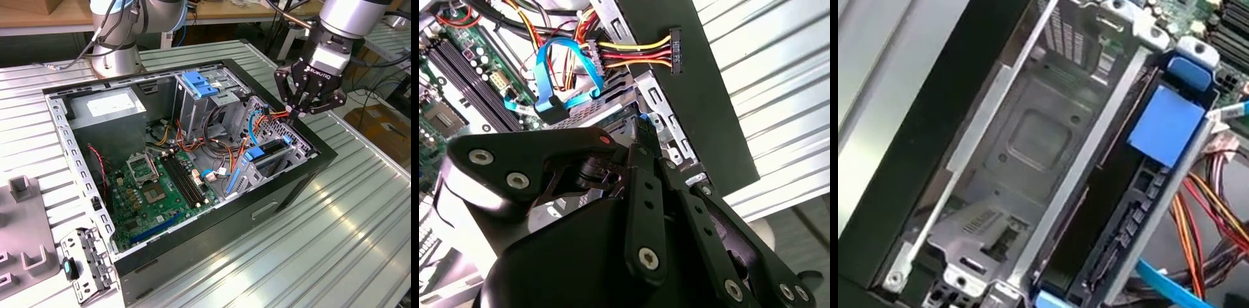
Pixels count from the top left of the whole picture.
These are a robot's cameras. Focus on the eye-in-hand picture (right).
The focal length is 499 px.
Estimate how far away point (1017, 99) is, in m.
0.348
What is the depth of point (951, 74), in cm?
17.8
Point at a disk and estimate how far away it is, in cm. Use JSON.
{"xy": [1112, 208], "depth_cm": 19.8}
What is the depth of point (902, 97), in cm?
35.6
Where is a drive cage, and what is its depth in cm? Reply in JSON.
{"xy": [1018, 133], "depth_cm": 34.9}
